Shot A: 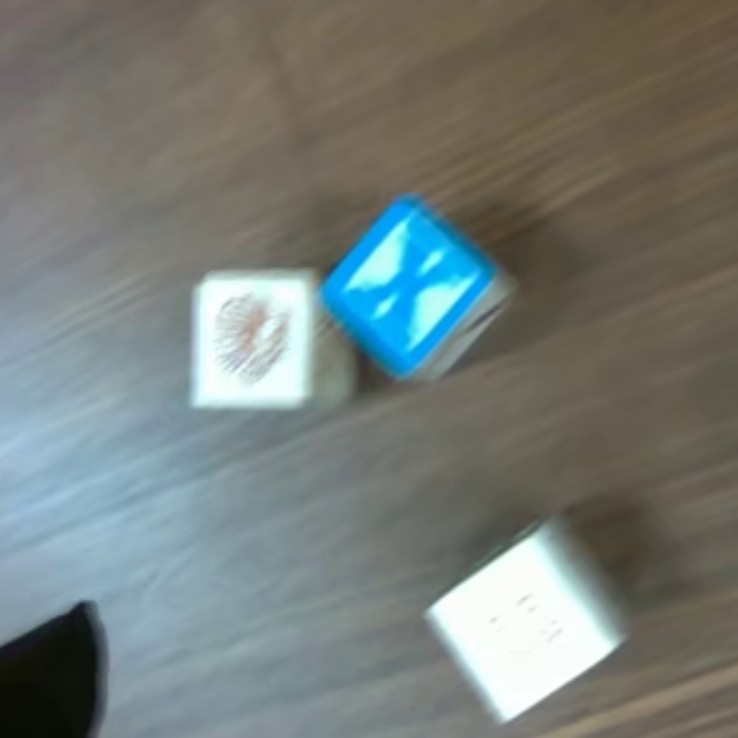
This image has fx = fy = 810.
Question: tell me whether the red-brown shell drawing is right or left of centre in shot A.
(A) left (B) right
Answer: (A) left

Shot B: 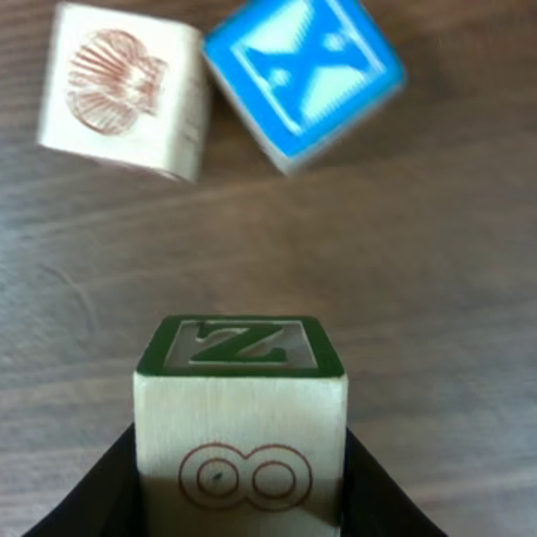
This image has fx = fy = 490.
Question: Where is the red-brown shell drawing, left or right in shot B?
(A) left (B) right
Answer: (A) left

